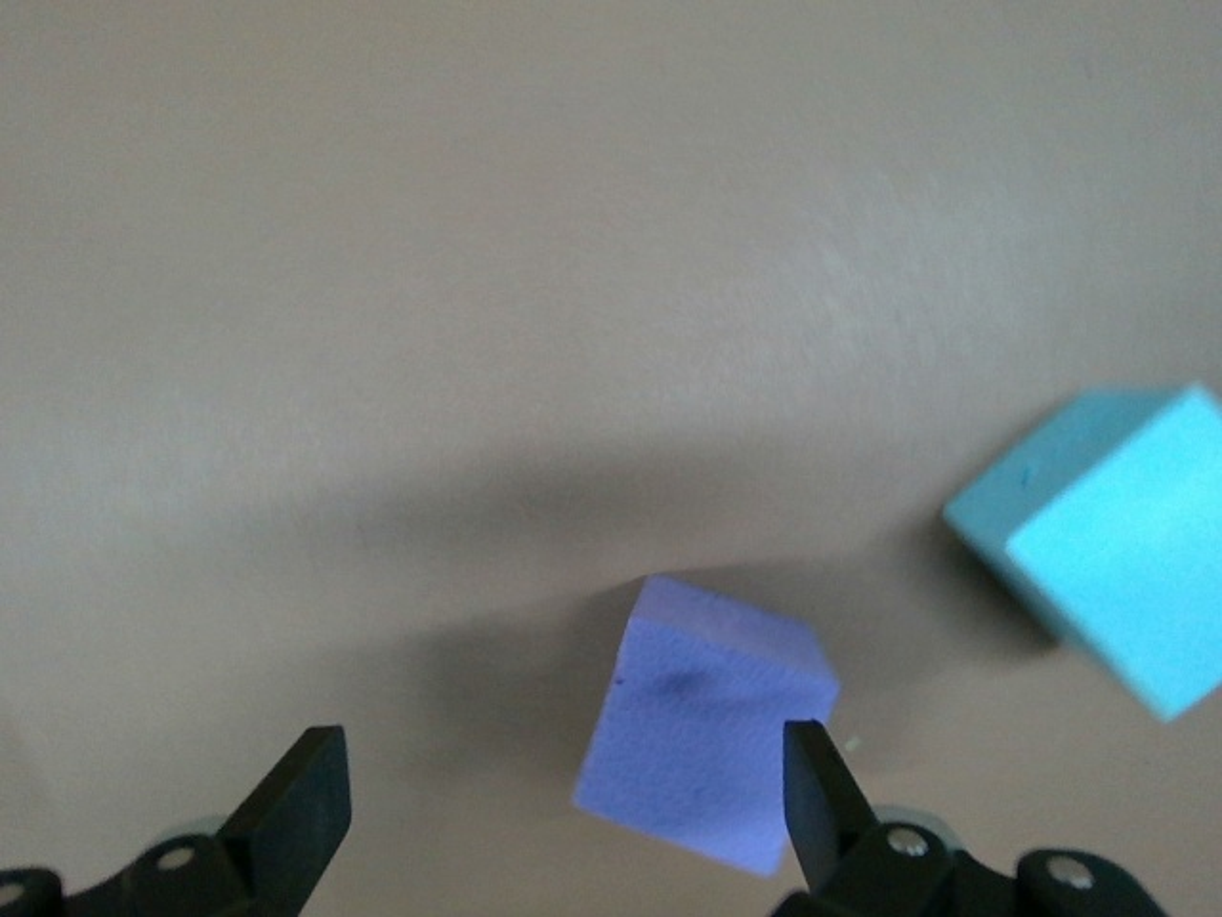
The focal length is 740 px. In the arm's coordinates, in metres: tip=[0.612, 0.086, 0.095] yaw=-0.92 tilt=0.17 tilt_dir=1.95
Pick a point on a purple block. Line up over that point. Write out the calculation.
Purple block: pixel (703, 725)
Where the gripper would land: (628, 610)
Error right in the image ≈ 0.028 m
Error up in the image ≈ -0.015 m
Image right, in the arm's axes = (cos(yaw), sin(yaw)) = (cos(-0.92), sin(-0.92)) = (0.606, -0.796)
Image up, in the arm's axes = (-sin(yaw), cos(yaw)) = (0.796, 0.606)
Move = error right · image right + error up · image up = 0.028 · (0.606, -0.796) + (-0.015) · (0.796, 0.606) = (0.005, -0.031) m
Target = tip + move = (0.612, 0.086) + (0.005, -0.031) = (0.617, 0.055) m
Distance to move = √(0.005² + (-0.031)²) = 0.031 m
Lined up already (within 0.02 m)? 0.031 ≥ 0.02, so no
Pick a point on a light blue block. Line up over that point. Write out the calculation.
Light blue block: pixel (1117, 545)
Where the gripper would land: (628, 610)
Error right in the image ≈ 0.134 m
Error up in the image ≈ 0.035 m
Image right, in the arm's axes = (cos(yaw), sin(yaw)) = (cos(-0.92), sin(-0.92)) = (0.606, -0.796)
Image up, in the arm's axes = (-sin(yaw), cos(yaw)) = (0.796, 0.606)
Move = error right · image right + error up · image up = 0.134 · (0.606, -0.796) + 0.035 · (0.796, 0.606) = (0.109, -0.085) m
Target = tip + move = (0.612, 0.086) + (0.109, -0.085) = (0.721, 0.001) m
Distance to move = √(0.109² + (-0.085)²) = 0.138 m
Lined up already (within 0.02 m)? 0.138 ≥ 0.02, so no
